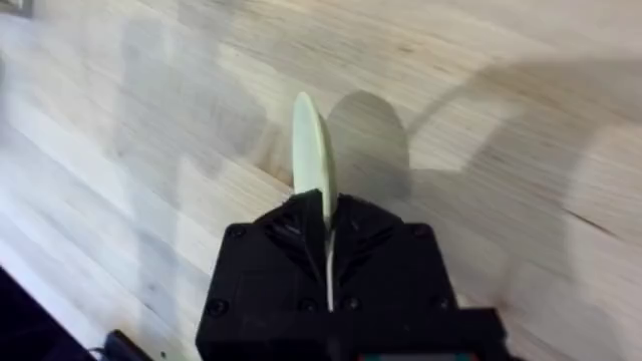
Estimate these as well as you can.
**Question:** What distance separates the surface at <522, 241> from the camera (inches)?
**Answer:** Maybe 10.4 in.

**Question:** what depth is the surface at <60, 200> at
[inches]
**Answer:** About 19.1 in from the camera.

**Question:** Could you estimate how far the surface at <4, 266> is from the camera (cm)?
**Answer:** Maybe 56.2 cm.

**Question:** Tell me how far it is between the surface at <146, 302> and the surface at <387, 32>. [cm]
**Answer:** About 40.2 cm apart.

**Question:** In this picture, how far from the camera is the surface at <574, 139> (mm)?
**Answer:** About 241 mm from the camera.

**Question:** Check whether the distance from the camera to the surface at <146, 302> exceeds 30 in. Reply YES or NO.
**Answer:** NO.

